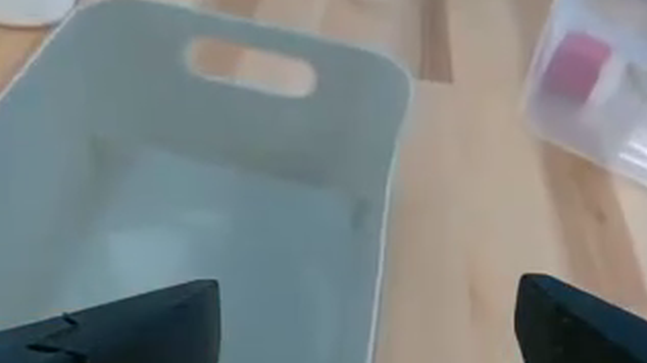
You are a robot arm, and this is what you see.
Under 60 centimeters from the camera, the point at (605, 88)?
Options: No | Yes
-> Yes
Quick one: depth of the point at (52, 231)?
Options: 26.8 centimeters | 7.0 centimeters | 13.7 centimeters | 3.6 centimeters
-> 26.8 centimeters
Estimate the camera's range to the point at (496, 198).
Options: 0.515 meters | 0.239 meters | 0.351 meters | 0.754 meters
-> 0.351 meters
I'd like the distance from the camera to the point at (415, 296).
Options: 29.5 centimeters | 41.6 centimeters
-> 29.5 centimeters
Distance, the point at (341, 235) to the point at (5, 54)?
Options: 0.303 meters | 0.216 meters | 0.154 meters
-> 0.216 meters
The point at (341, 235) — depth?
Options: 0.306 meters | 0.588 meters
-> 0.306 meters
